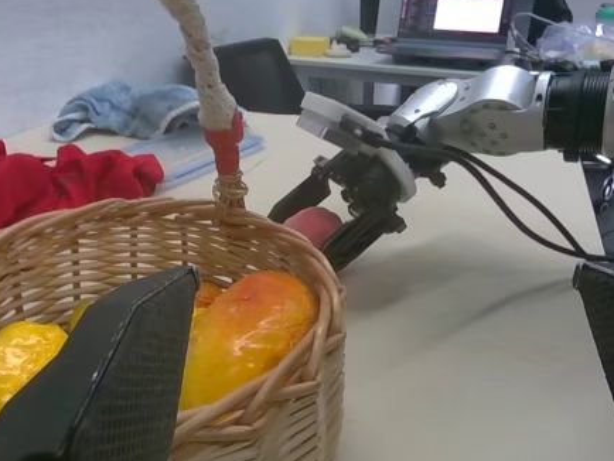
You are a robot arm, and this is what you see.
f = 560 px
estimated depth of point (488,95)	38.7 centimeters
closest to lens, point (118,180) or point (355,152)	point (355,152)
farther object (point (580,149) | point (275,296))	point (580,149)
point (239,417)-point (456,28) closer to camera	point (239,417)
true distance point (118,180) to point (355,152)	31.5 centimeters
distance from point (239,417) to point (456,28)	146.6 centimeters
